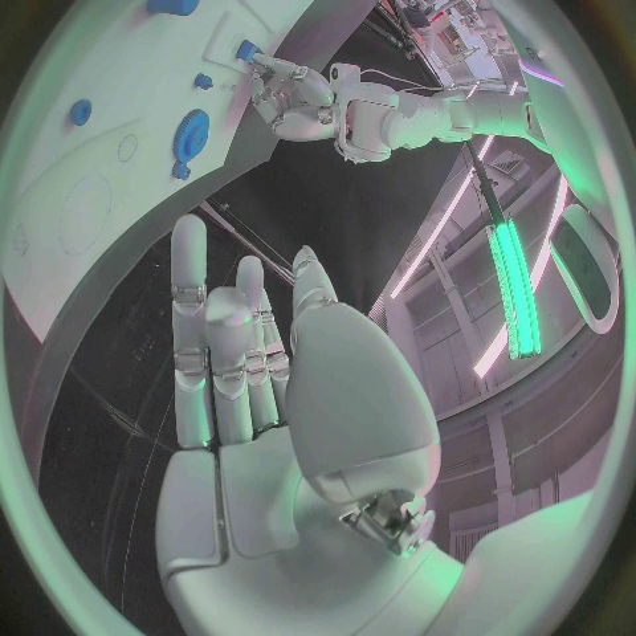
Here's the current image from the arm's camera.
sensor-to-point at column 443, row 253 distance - 254.1 cm
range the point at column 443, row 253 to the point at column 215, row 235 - 332.3 cm
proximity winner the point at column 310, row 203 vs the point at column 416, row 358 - the point at column 310, row 203
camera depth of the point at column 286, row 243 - 109.8 cm
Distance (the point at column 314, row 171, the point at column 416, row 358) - 238.9 cm
